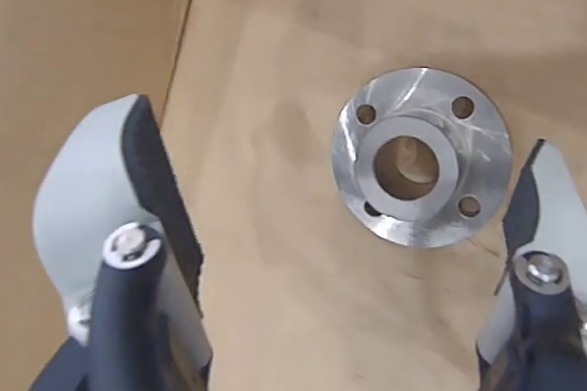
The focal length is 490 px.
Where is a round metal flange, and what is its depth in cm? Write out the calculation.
Pixel: (419, 146)
Endpoints: (332, 157), (511, 157)
Size in the image = 511 - 332 = 179 px
Real size ≈ 5.6 cm
Depth = focal length * real size / size in the image = 490 * 5.6 / 179 = 15.3 cm
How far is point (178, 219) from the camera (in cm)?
9.8
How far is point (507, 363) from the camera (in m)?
0.077
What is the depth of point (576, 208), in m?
0.100
